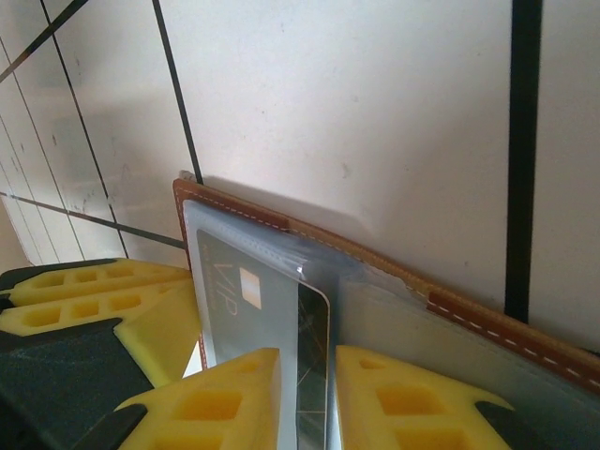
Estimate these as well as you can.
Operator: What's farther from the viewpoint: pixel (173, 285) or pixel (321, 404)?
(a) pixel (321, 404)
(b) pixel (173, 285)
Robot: b
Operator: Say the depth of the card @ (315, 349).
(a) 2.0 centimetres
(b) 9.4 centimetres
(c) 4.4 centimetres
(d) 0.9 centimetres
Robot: b
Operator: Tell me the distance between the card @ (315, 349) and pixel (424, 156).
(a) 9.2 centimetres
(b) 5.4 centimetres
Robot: b
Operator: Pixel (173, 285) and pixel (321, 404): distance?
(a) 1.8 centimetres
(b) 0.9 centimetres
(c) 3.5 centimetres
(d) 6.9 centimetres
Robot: d
